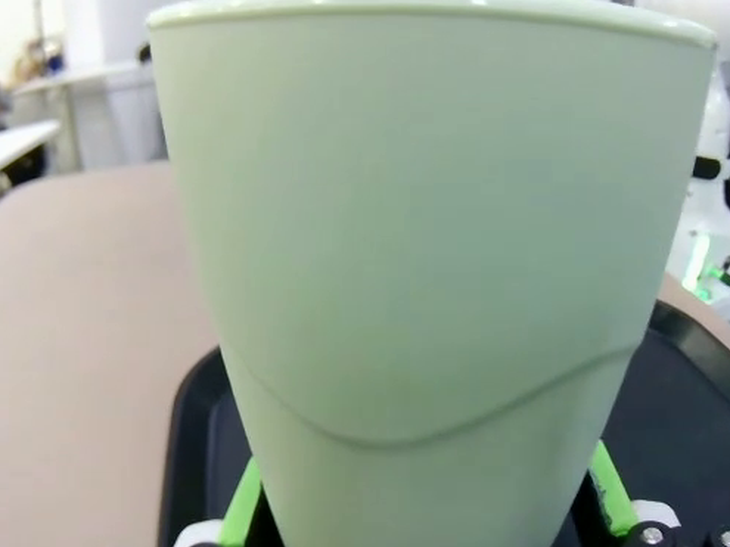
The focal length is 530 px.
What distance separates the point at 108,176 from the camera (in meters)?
0.582

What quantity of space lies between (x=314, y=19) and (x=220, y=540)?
0.319 ft

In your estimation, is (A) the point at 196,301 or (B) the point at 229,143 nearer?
(B) the point at 229,143

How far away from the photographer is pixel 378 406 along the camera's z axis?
0.069 m

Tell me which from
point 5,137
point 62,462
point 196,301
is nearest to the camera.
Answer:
point 62,462

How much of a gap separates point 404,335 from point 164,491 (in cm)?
15.3

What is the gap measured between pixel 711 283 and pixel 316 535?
609mm

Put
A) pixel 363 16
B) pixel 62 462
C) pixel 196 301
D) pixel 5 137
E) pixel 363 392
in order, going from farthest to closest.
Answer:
pixel 5 137, pixel 196 301, pixel 62 462, pixel 363 392, pixel 363 16

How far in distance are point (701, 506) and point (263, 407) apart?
179 mm

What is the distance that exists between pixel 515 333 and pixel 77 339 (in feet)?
0.928

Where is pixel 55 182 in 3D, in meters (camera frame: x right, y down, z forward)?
(-0.377, -0.113, 0.579)

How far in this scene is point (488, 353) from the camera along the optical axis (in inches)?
2.54

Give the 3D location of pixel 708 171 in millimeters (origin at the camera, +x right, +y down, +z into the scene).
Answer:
(381, -116, 511)

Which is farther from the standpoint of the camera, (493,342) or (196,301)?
(196,301)

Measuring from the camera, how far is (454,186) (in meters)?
0.054

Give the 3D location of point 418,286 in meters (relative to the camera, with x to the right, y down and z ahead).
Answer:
(0.006, 0.001, 0.060)

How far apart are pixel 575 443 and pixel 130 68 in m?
3.411

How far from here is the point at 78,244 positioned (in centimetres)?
40.1

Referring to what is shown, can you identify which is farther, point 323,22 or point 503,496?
point 503,496

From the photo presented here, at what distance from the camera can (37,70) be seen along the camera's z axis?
3.042 metres

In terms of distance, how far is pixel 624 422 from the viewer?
0.209 m

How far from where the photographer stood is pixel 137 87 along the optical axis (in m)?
3.470

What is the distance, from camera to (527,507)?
0.084 m
